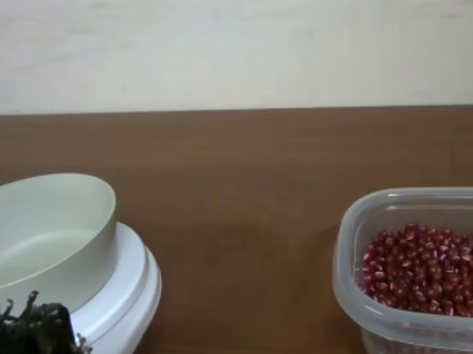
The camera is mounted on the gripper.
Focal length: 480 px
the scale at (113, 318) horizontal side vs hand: left
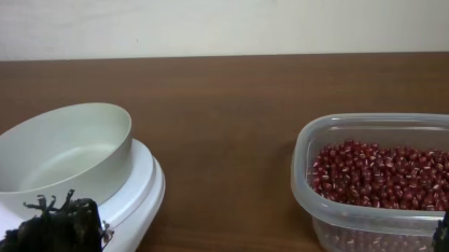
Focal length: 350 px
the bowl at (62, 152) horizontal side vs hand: left
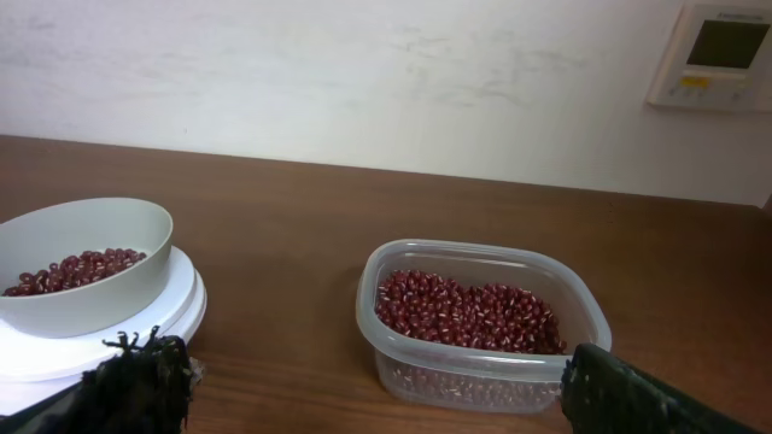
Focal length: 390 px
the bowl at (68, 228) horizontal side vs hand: left
